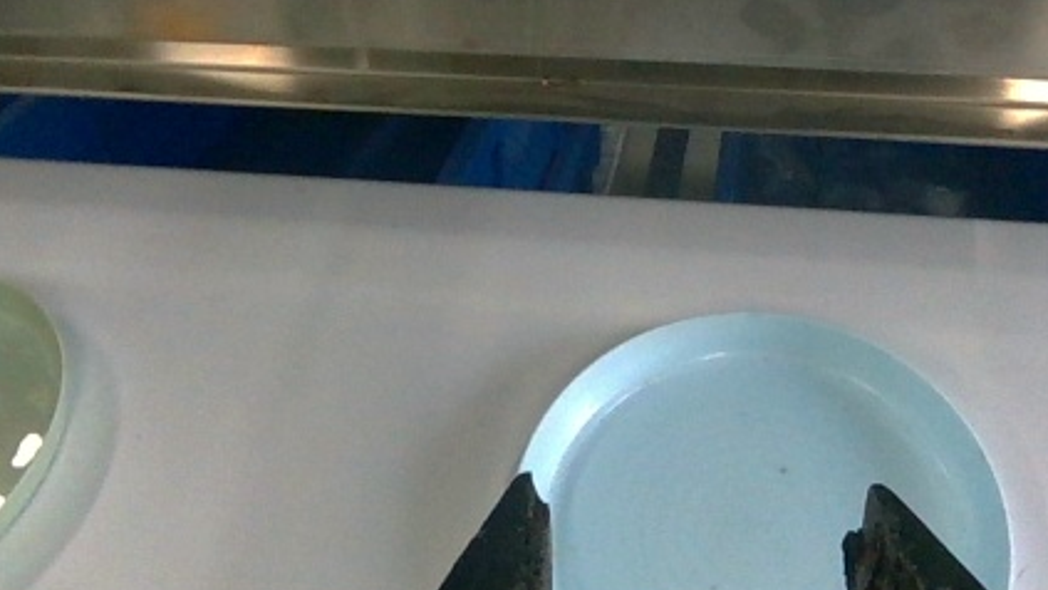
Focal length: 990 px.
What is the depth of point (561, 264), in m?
0.486
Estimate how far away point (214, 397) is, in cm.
43.9
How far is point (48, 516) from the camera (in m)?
0.403
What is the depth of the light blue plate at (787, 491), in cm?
37.7
